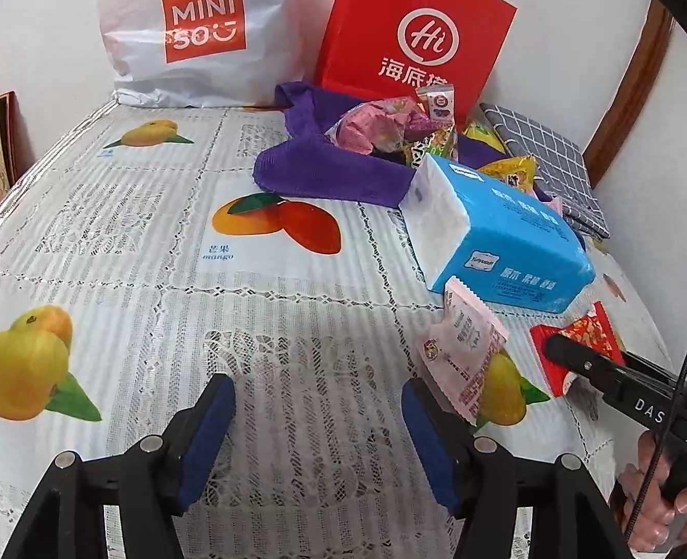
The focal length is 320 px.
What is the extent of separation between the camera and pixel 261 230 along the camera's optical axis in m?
0.186

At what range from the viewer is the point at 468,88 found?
1.220 feet

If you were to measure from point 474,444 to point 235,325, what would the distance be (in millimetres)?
110

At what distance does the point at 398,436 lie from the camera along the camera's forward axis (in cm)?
12.2

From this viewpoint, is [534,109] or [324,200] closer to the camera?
[324,200]

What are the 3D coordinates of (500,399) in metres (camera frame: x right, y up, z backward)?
(0.090, -0.065, -0.153)

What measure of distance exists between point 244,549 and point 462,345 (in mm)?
132

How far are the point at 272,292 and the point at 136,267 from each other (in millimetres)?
75

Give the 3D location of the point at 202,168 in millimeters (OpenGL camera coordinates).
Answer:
(-108, 88, -218)

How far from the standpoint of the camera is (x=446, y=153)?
0.841 ft

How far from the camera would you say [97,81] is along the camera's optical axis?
322 millimetres

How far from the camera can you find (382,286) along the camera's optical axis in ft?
0.611

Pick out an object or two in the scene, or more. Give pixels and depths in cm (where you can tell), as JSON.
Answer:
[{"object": "pink snack packet", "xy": [461, 356], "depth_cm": 14.6}, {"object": "red paper bag", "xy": [407, 31]}, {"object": "white Miniso bag", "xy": [201, 26]}]

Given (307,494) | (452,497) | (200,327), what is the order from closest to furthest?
(452,497) → (307,494) → (200,327)

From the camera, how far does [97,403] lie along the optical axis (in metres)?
0.090

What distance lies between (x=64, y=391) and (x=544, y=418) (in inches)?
9.93

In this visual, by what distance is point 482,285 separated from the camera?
7.69 inches
